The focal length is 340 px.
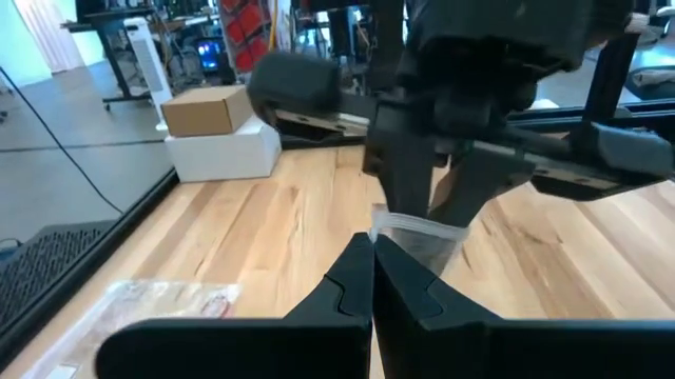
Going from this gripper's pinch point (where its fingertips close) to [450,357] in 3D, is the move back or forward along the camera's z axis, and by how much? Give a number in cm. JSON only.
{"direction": "back", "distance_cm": 6.2}

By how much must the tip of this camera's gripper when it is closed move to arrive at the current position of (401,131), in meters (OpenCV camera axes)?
(0.017, -0.046, 0.040)

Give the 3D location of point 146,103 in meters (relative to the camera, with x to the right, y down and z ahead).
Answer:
(-2.283, -1.049, 3.987)

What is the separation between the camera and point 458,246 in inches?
5.98

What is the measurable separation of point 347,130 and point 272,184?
15.21 inches

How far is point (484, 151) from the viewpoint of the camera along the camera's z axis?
0.470ft

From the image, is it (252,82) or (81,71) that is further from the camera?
(81,71)

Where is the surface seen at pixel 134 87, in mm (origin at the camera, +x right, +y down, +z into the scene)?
(-2265, -1156, 3728)

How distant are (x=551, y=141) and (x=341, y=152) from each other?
478mm

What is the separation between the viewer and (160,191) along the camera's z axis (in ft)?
1.775

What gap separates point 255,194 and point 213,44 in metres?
3.678

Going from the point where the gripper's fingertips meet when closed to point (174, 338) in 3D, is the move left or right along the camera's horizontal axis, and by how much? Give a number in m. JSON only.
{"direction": "left", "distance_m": 0.027}

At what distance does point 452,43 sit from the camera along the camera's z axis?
0.129 m

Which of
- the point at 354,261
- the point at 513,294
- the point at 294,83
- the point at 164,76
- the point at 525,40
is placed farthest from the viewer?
the point at 164,76

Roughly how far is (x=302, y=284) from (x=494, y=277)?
0.632 ft

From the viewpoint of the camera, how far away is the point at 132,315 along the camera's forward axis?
13.37 inches

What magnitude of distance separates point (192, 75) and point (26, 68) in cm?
220.1

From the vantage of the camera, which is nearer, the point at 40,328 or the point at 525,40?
the point at 525,40

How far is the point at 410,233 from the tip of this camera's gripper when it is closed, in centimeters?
4.5

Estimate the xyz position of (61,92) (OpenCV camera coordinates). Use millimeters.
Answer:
(-3865, -1400, 4689)

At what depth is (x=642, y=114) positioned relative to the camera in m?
0.576

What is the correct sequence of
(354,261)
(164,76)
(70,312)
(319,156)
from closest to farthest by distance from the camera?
(354,261), (70,312), (319,156), (164,76)

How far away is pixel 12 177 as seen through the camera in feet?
8.729

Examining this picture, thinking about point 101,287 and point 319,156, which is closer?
point 101,287

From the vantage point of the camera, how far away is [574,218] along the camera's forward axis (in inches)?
15.68

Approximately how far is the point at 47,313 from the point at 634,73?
2180 millimetres

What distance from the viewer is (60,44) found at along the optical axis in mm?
4316
